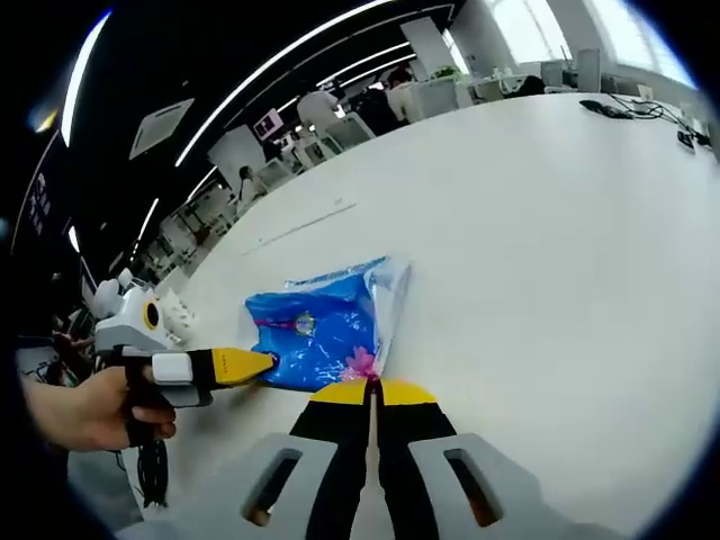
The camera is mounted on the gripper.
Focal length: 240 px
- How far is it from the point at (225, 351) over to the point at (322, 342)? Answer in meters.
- Estimated: 0.073 m.
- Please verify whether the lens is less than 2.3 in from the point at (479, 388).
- Nope.
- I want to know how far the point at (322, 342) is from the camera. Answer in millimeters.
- Somewhere near 152 mm.
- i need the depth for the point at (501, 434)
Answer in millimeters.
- I'd estimate 76 mm.
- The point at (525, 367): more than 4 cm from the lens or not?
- Yep.
